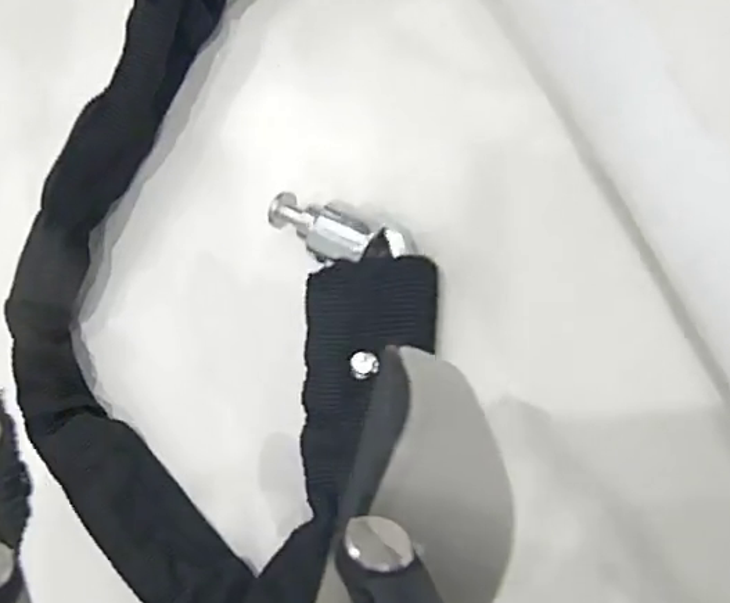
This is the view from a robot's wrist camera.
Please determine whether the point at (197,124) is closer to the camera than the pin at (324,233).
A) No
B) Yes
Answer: A
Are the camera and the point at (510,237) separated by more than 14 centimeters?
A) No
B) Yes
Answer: B
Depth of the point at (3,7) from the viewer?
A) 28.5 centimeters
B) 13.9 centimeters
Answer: A
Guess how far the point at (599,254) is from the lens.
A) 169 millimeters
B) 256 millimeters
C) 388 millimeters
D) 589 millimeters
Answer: A
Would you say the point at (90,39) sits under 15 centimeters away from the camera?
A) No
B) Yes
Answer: A
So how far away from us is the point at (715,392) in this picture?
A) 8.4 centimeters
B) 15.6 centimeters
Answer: B
